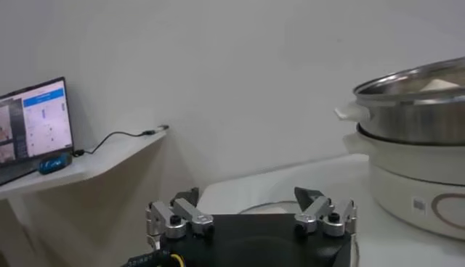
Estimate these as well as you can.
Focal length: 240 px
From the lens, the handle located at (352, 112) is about 40.0 centimeters away.
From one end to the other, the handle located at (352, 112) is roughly 6.3 centimeters.
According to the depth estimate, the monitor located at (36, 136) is 76.5 centimeters from the camera.
